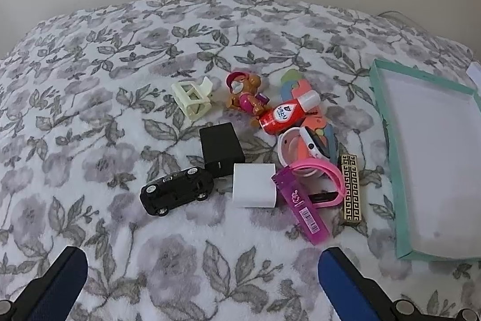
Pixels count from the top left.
### How wide does the black box at (223, 151) measure in millimeters? Digits only.
40

### Let me know the length of the black toy car at (188, 185). (in millimeters) Digits only.
74

### How long is the black box at (223, 151) in millimeters? Digits only.
56

### The black toy car at (188, 185) — how wide is it in reality in millimeters? Digits only.
33

